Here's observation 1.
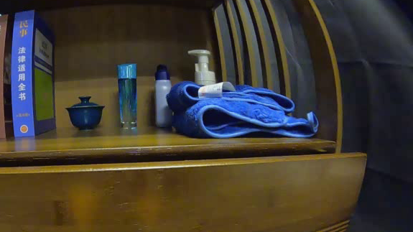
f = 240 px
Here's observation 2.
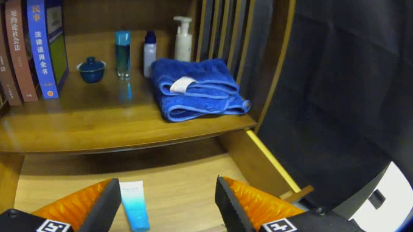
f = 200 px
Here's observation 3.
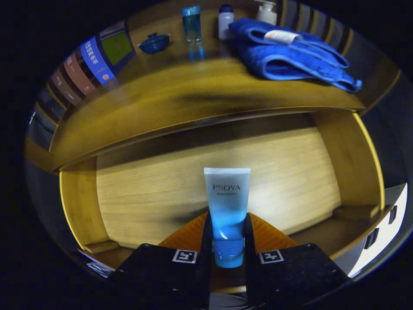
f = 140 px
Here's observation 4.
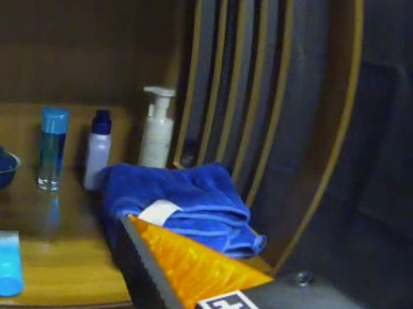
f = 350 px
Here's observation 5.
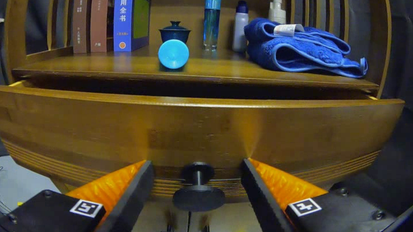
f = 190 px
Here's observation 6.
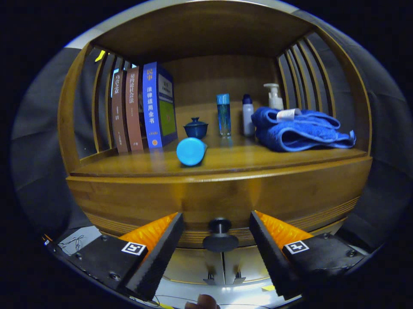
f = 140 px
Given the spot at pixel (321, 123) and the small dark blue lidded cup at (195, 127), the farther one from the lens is the small dark blue lidded cup at (195, 127).
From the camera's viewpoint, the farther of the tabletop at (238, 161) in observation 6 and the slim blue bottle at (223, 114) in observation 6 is the slim blue bottle.
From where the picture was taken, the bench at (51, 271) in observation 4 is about 31.7 cm away.
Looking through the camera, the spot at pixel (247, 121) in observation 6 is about 36.9 cm away.
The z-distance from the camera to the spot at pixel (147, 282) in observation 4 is 11.0 cm.
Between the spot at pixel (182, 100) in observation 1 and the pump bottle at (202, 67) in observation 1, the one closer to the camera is the spot at pixel (182, 100) in observation 1.
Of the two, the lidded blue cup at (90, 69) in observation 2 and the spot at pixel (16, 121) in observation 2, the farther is the lidded blue cup at (90, 69) in observation 2.
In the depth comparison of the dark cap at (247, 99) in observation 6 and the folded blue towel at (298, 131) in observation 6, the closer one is the folded blue towel.
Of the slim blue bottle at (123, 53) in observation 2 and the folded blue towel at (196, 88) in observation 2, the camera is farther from the slim blue bottle.
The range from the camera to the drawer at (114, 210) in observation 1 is 12.2 cm.
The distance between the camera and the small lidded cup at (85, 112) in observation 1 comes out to 37.5 cm.
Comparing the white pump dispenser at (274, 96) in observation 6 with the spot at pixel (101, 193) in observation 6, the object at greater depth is the white pump dispenser at (274, 96) in observation 6.
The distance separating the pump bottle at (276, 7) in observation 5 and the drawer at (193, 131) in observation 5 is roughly 41.2 cm.
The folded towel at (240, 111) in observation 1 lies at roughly 26.9 cm from the camera.
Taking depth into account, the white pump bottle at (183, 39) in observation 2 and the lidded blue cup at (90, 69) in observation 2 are 24.5 cm apart.
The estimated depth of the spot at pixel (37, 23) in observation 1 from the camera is 31.8 cm.
